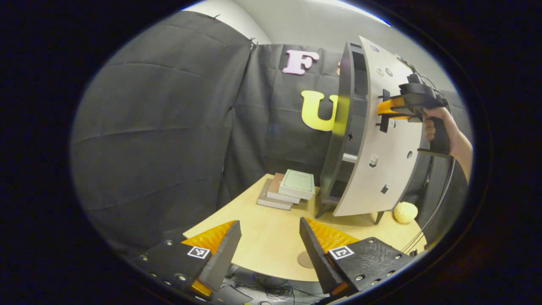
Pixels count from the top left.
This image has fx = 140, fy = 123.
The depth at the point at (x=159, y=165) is 540 millimetres.
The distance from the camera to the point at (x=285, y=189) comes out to 594 millimetres.
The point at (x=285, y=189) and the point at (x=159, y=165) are 672 millimetres apart.
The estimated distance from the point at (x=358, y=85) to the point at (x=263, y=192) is 893 millimetres.
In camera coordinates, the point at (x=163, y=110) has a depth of 499 millimetres.
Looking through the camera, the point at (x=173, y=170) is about 620 millimetres away.
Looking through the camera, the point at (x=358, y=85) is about 581 millimetres away.
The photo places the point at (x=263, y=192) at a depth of 650 millimetres.
